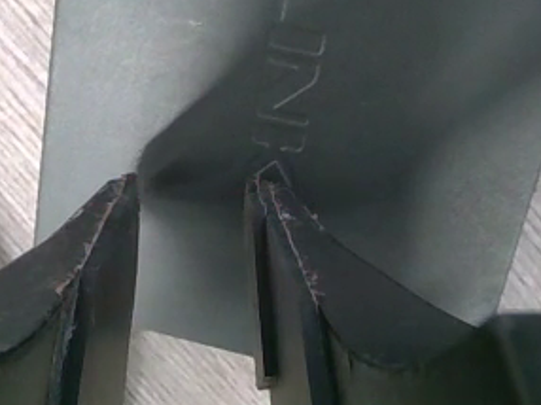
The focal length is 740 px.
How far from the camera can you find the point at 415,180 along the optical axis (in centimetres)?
14.8

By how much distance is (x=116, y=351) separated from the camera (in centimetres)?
11.7

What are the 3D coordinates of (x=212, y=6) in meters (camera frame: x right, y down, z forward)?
(-0.011, -0.038, 0.140)

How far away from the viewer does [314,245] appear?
0.11 meters

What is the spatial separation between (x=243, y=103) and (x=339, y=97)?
1.9cm

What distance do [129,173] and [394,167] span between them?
53mm

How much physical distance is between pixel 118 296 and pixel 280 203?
0.105ft

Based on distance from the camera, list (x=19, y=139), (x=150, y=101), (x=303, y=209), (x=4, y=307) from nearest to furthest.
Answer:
(x=4, y=307), (x=303, y=209), (x=150, y=101), (x=19, y=139)

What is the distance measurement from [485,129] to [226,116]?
0.163ft

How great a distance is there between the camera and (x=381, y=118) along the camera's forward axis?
0.472ft

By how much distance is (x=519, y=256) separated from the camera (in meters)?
0.18

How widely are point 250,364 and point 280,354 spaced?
9.5cm

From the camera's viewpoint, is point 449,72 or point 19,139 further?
point 19,139

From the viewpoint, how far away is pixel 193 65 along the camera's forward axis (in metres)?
0.14

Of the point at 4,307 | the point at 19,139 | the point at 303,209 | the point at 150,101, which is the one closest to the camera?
the point at 4,307

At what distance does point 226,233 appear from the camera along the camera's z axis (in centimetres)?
15.9

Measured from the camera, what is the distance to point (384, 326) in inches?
3.16

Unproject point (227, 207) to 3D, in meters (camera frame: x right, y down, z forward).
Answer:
(-0.009, 0.001, 0.156)

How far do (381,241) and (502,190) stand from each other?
2.5 cm

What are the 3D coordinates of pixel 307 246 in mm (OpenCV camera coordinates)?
(5, 6, 107)

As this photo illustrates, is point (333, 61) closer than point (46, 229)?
Yes

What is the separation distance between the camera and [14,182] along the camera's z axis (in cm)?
18.9
